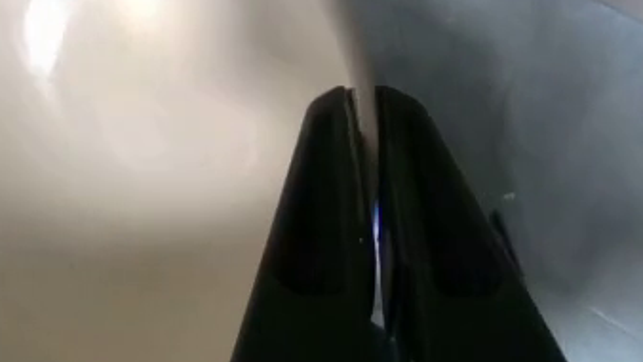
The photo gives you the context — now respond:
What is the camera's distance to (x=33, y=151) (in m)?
0.178

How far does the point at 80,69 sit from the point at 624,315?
0.598m

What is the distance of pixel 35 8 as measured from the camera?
0.166m

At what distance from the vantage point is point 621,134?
1.950ft

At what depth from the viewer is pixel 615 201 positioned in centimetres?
60.5

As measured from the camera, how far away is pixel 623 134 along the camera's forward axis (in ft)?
1.949

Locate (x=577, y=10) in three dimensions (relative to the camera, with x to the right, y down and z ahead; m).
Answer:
(0.246, -0.165, 0.587)

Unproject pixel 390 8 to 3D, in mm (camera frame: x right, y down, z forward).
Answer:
(70, -178, 625)

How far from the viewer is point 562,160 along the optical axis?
612 mm

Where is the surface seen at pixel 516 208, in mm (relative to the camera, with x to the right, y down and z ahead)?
(195, 27, 631)

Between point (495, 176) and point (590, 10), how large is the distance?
185 mm

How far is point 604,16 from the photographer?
0.582m

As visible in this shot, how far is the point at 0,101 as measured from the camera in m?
0.172

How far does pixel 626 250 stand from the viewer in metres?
0.610

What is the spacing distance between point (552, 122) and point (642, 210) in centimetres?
11.8
